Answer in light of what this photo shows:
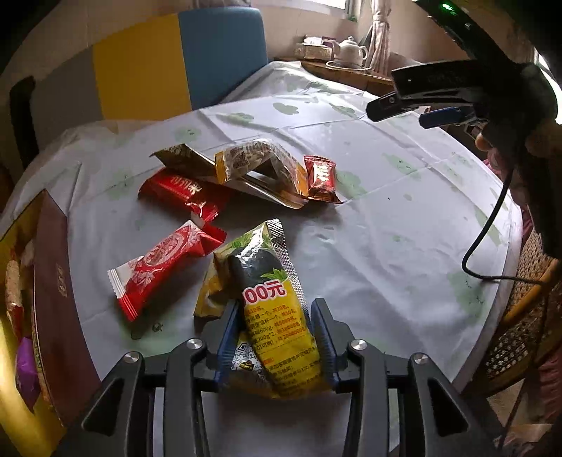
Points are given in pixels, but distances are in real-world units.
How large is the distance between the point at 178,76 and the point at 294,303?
0.936 m

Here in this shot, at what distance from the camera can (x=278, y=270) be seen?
111 mm

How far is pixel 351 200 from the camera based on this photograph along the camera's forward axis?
20.3 centimetres

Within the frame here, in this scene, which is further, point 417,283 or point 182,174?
point 182,174

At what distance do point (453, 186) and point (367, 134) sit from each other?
168mm

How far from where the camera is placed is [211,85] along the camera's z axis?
68.7cm

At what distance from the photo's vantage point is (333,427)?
8.9cm

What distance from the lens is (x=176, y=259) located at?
5.26 inches

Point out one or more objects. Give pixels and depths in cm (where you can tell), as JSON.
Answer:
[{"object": "counter", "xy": [386, 225], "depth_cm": 18.5}, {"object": "yellow pack", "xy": [277, 316], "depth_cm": 9.7}, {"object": "clear bag", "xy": [253, 158]}]

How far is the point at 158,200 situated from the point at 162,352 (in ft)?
0.481

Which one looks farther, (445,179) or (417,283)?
(445,179)

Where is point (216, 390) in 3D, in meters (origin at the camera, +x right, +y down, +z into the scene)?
(-0.021, 0.051, 0.062)

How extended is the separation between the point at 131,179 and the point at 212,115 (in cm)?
19.3

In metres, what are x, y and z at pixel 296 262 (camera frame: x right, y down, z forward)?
(0.015, 0.013, 0.158)

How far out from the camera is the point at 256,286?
4.10 inches

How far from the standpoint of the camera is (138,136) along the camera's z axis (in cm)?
28.7

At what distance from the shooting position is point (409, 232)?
7.11 inches

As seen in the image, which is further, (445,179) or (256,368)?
(445,179)
